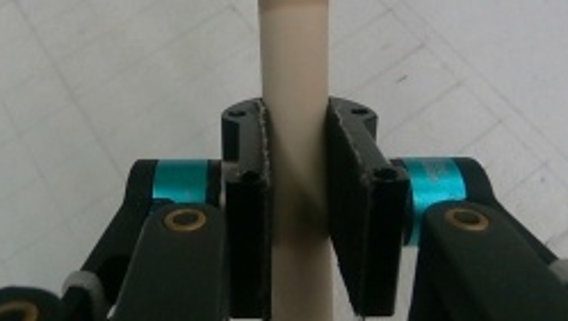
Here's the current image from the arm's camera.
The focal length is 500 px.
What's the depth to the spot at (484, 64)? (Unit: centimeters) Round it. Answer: 18 centimeters
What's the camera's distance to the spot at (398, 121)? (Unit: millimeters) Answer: 174 millimeters
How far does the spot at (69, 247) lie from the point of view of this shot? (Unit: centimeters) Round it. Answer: 16 centimeters
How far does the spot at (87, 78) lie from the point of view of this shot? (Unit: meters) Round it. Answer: 0.18 meters
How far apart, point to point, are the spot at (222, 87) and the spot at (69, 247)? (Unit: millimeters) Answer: 75 millimeters
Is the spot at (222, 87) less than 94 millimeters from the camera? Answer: no
